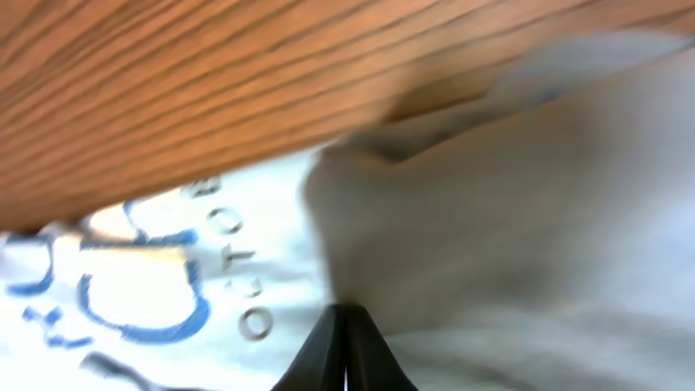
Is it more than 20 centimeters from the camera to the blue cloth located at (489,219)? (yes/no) no
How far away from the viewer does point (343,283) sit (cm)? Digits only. 13.9
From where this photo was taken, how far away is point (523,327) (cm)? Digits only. 13.0
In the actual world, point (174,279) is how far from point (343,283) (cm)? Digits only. 7.8
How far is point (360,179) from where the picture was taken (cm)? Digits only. 13.1
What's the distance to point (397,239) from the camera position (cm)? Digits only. 13.3
